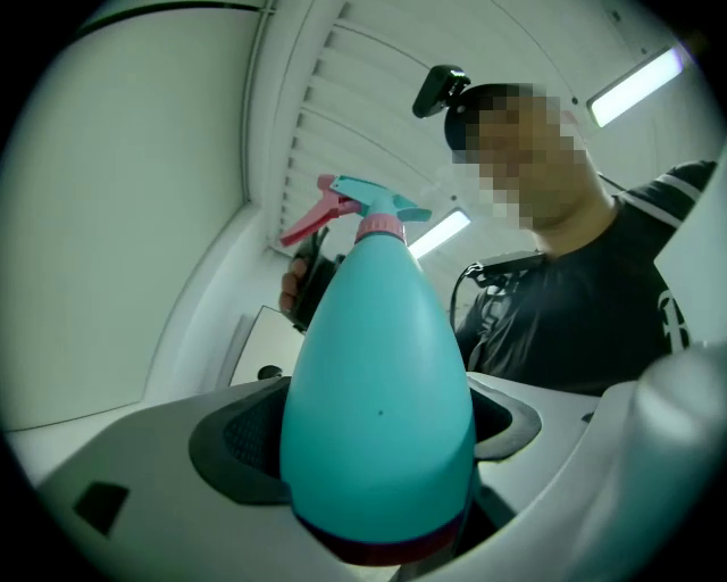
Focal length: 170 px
Q1. How much distance lies between the point at 289,343 and the point at 291,161, point to point? I need it in meters. Leave out the unit.
A1. 2.09

Q2. How much distance lies between the point at 250,189 and the point at 232,218, point to point? I need it in meters. Leave out the unit.
A2. 0.37

Q3. How much distance lies between the point at 231,279 and the point at 444,283, point to point? I need it in meters. Leave out the unit.
A3. 3.08

Q4. which one is more distant the point at 231,279 or the point at 382,156
A4. point at 231,279

Q5. Depth estimate for the point at 291,161, please. I need it in meters. Leave out the unit.
A5. 1.47

Q6. For the point at 250,189 and the point at 289,343, whose distance to the camera is larger?
A6. point at 289,343

Q7. Would the point at 444,283 be farther from the viewpoint than the point at 232,218?
A7. yes

